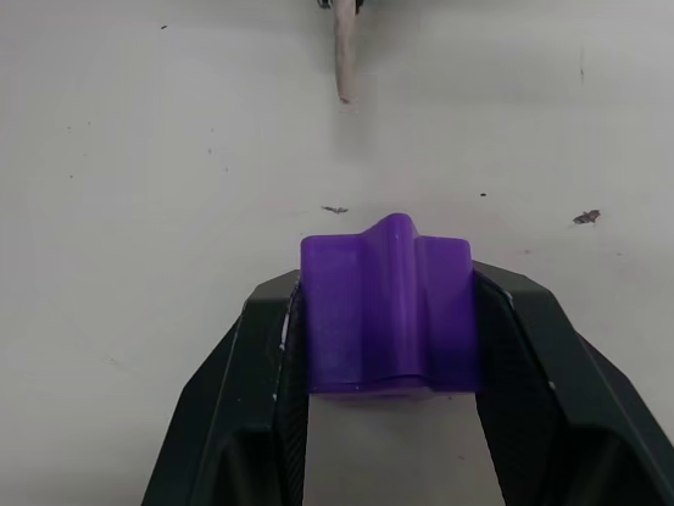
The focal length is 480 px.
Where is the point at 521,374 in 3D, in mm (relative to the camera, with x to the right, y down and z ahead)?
(26, 17, 67)

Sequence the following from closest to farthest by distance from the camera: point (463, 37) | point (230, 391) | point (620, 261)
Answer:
point (230, 391) → point (620, 261) → point (463, 37)

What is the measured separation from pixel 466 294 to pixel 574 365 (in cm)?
2.4

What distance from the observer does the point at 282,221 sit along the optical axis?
0.113 m

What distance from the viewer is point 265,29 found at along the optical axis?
0.134 m

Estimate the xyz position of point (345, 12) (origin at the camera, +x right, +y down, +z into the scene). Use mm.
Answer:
(2, -60, 118)

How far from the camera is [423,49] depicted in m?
0.133

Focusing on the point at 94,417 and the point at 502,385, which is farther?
the point at 94,417

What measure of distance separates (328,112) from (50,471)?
0.101 m

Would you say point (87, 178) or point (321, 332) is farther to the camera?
point (87, 178)

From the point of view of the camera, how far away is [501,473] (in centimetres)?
7.5

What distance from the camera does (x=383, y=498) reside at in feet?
0.282

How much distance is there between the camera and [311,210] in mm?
115

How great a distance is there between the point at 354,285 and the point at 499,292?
0.079ft

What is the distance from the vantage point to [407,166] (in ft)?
0.391

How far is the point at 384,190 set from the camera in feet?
0.382

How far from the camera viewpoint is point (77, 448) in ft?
0.305

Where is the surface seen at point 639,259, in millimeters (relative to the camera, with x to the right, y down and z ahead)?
(71, 1, 111)

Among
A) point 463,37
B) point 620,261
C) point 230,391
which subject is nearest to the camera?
point 230,391

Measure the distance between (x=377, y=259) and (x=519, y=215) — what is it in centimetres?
5.1

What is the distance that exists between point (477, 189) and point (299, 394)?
7.0 cm

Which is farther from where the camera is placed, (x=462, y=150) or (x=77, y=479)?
(x=462, y=150)

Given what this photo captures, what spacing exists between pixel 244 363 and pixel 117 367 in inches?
1.86
